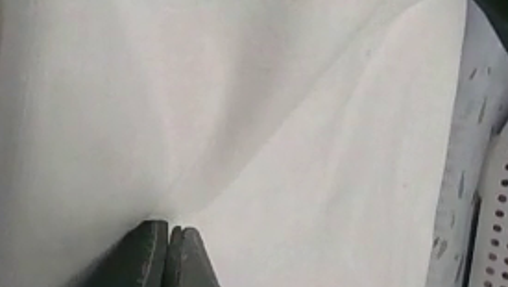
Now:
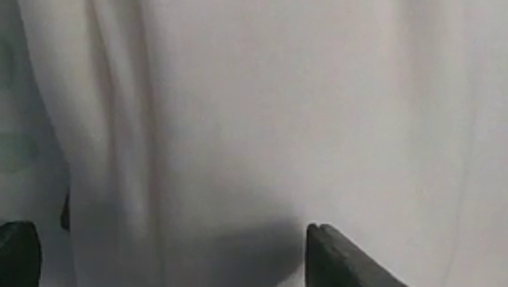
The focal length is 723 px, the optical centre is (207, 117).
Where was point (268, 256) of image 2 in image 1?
moved
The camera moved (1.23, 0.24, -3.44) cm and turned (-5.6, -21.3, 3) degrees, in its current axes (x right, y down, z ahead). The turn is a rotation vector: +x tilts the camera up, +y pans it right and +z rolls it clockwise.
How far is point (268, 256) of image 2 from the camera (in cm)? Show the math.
In image 1: it moved, so can't triangulate
Depth ≈ 15.0 cm
